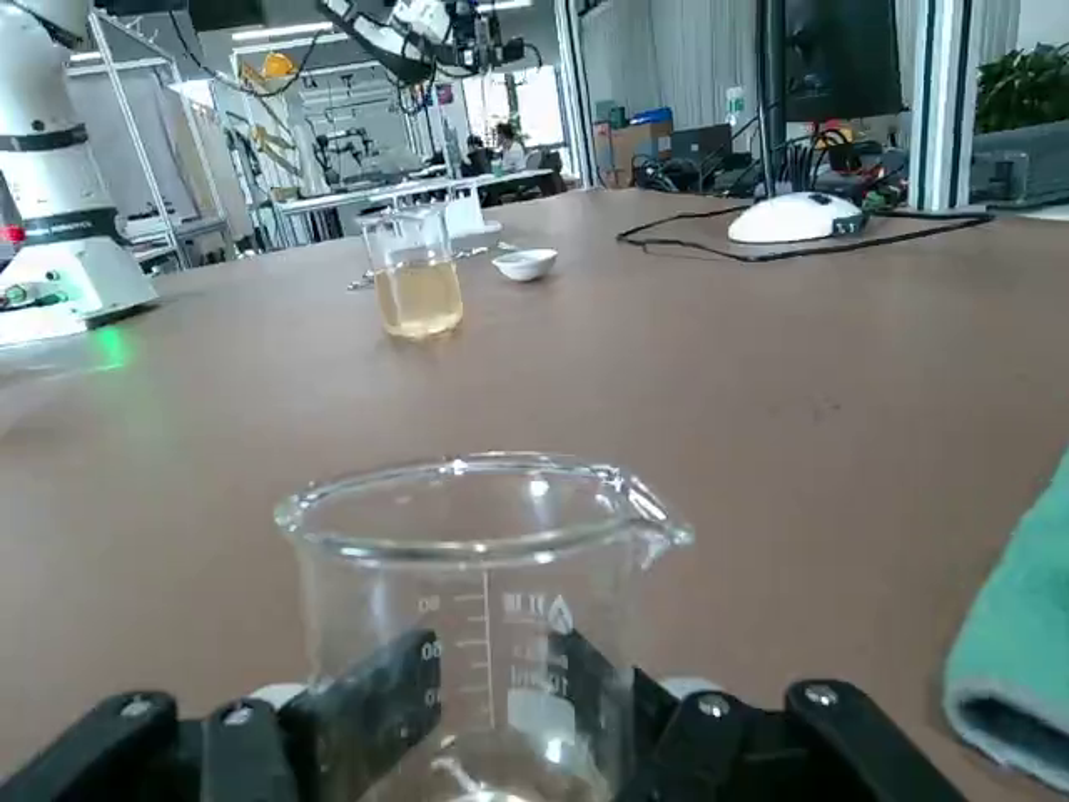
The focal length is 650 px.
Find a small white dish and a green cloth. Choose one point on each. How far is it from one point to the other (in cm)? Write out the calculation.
Small white dish: at (525, 266), depth ≈ 66.6 cm
Green cloth: at (1008, 667), depth ≈ 13.5 cm
Difference across the image ≈ 22.5 cm
Depth difference = 66.6 − 13.5 = 53.1 cm
Distance = √(difference across the image² + depth difference²) = √(22.5² + 53.1²) = 57.7 cm
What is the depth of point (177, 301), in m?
1.020
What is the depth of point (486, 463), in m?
0.192
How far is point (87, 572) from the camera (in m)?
0.265
